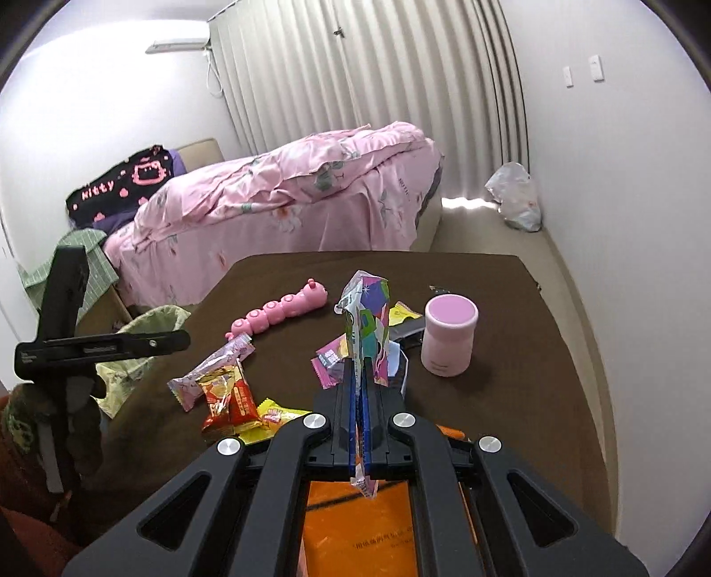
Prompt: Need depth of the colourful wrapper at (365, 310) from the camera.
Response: 12.2cm

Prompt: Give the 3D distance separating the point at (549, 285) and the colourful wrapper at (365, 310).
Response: 128.7cm

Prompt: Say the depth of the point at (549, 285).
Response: 105.0cm

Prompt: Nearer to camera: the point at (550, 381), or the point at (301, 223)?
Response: the point at (550, 381)

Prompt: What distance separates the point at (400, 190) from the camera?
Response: 71.5cm

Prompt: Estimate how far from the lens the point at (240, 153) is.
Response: 254.6cm

